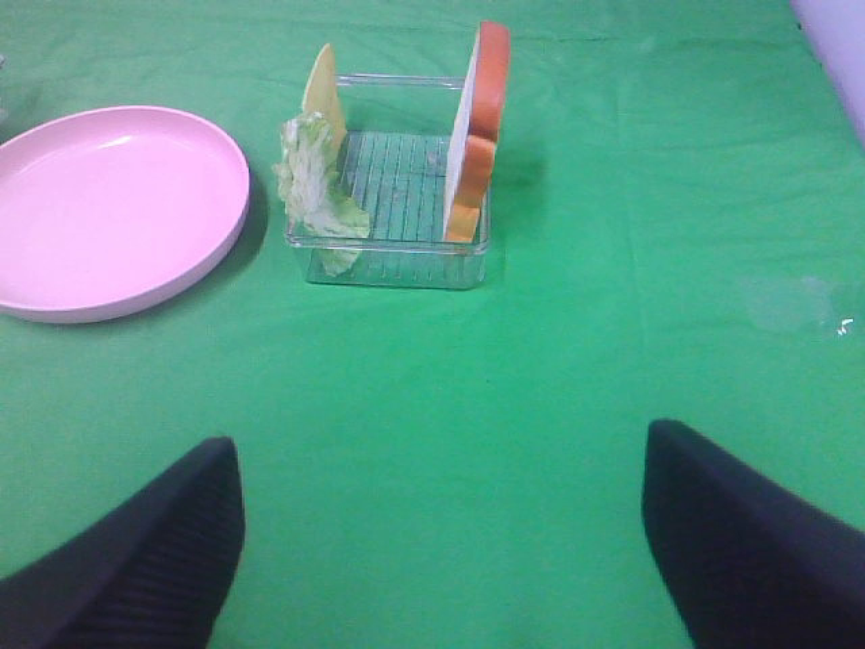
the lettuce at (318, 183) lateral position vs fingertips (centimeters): 7.3 left
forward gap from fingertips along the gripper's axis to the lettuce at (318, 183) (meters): 0.378
